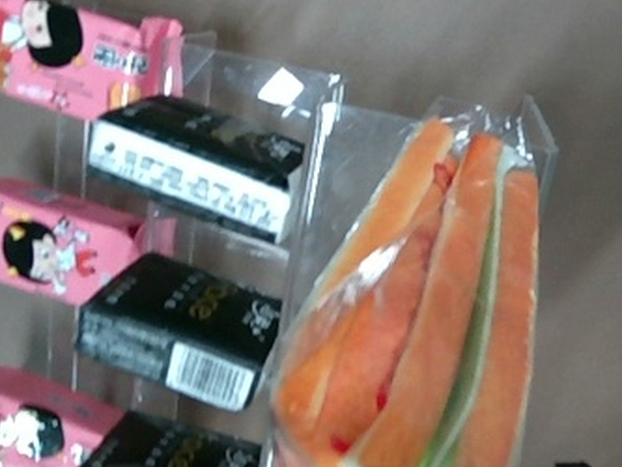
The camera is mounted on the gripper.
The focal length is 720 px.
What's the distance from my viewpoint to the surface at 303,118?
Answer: 38.3 centimeters.
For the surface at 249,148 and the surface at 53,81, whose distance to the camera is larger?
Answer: The surface at 53,81.
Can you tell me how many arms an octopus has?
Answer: An octopus has eight arms.
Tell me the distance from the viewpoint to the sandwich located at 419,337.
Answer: 15.4 centimeters.
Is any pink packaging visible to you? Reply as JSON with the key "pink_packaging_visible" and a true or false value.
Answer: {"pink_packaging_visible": true}
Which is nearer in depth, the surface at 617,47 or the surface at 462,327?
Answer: The surface at 462,327.
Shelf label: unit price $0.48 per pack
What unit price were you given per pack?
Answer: $0.48 per pack
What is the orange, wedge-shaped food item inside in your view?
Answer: The orange, wedge-shaped food item is inside clear plastic packaging.
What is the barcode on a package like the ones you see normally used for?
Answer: It is scanned to identify the product, usually at a checkout.
